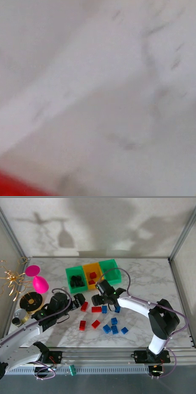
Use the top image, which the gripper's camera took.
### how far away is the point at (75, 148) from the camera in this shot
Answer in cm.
18.2cm

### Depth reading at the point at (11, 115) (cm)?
18.5cm

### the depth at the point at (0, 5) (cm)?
19.0cm

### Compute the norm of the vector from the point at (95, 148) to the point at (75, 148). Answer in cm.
1.1cm

